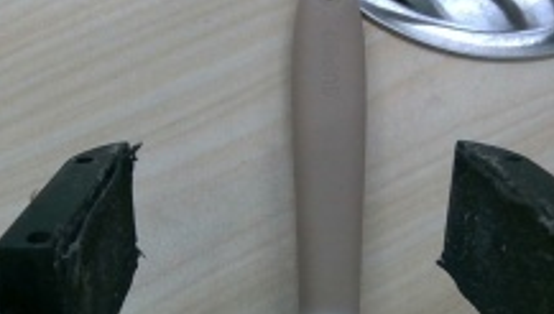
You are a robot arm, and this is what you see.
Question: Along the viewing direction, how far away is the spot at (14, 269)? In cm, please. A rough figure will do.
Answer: Looks like 7 cm.

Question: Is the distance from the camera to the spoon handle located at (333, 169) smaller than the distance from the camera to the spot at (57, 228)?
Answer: no

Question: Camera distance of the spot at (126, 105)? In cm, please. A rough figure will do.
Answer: 19 cm or so.

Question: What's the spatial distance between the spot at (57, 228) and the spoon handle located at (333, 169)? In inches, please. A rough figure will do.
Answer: Best guess: 4 in.

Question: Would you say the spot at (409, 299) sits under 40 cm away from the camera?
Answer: yes

